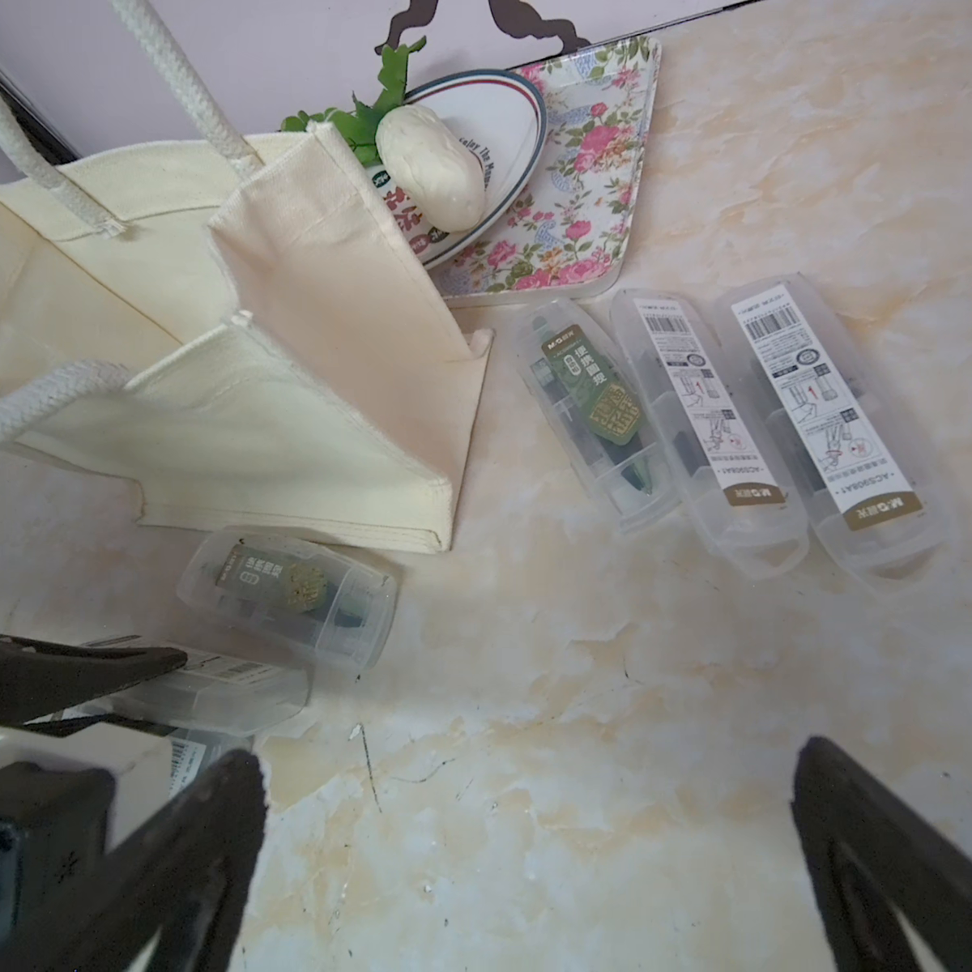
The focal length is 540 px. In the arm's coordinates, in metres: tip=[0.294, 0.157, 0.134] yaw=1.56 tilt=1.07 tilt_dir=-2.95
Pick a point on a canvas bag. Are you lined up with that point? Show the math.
Canvas bag: pixel (249, 416)
Where the gripper would land, going straight down: (651, 812)
Offset right in the image ≈ -0.129 m
Offset up in the image ≈ 0.125 m
Image right, in the arm's axes = (cos(yaw), sin(yaw)) = (cos(1.56), sin(1.56)) = (0.011, 1.000)
Image up, in the arm's axes = (-sin(yaw), cos(yaw)) = (-1.000, 0.011)
Move = offset right × image right + offset up × image up = -0.129 × (0.011, 1.000) + 0.125 × (-1.000, 0.011) = (-0.126, -0.128) m
New position = tip + move = (0.294, 0.157) + (-0.126, -0.128) = (0.168, 0.029) m
Length of the move = √((-0.126)² + (-0.128)²) = 0.180 m
Lined up (within 0.02 m)? 0.180 ≥ 0.02, so no
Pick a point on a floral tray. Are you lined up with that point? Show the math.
Floral tray: pixel (556, 245)
Where the gripper would land, going straight down: (651, 812)
Offset right in the image ≈ -0.023 m
Offset up in the image ≈ 0.279 m
Image right, in the arm's axes = (cos(yaw), sin(yaw)) = (cos(1.56), sin(1.56)) = (0.011, 1.000)
Image up, in the arm's axes = (-sin(yaw), cos(yaw)) = (-1.000, 0.011)
Move = offset right × image right + offset up × image up = -0.023 × (0.011, 1.000) + 0.279 × (-1.000, 0.011) = (-0.279, -0.020) m
New position = tip + move = (0.294, 0.157) + (-0.279, -0.020) = (0.015, 0.137) m
Length of the move = √((-0.279)² + (-0.020)²) = 0.280 m
Lined up (within 0.02 m)? 0.280 ≥ 0.02, so no
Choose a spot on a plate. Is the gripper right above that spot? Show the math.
Plate: pixel (486, 106)
Where the gripper would land, going straight down: (651, 812)
Offset right in the image ≈ -0.065 m
Offset up in the image ≈ 0.413 m
Image right, in the arm's axes = (cos(yaw), sin(yaw)) = (cos(1.56), sin(1.56)) = (0.011, 1.000)
Image up, in the arm's axes = (-sin(yaw), cos(yaw)) = (-1.000, 0.011)
Move = offset right × image right + offset up × image up = -0.065 × (0.011, 1.000) + 0.413 × (-1.000, 0.011) = (-0.414, -0.060) m
New position = tip + move = (0.294, 0.157) + (-0.414, -0.060) = (-0.120, 0.097) m
Length of the move = √((-0.414)² + (-0.060)²) = 0.418 m
Lined up (within 0.02 m)? 0.418 ≥ 0.02, so no
